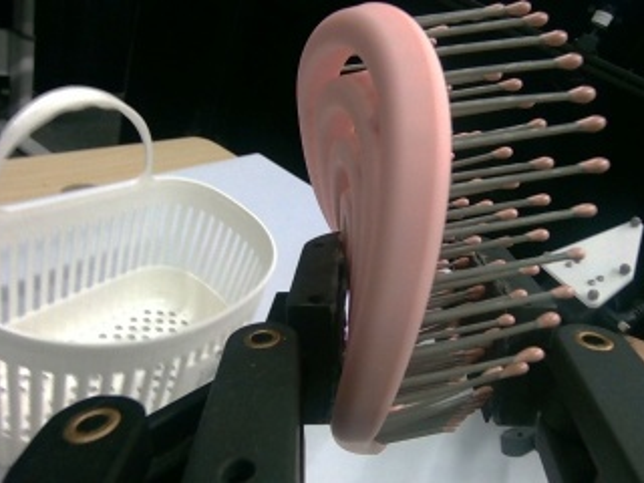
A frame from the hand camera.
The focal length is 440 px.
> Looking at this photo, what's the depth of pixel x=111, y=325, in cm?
From the viewpoint of this photo, pixel x=111, y=325 is 30.4 centimeters away.
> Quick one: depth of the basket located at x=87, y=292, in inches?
Looking through the camera, the basket located at x=87, y=292 is about 11.2 inches away.
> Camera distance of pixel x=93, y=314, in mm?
Relative to the camera, pixel x=93, y=314 sits at a depth of 295 millimeters.
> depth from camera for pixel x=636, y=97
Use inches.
The z-distance from the camera to pixel x=636, y=97 is 39.6 inches.
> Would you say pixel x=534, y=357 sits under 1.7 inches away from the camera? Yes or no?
no
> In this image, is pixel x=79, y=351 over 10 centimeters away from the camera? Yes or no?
yes
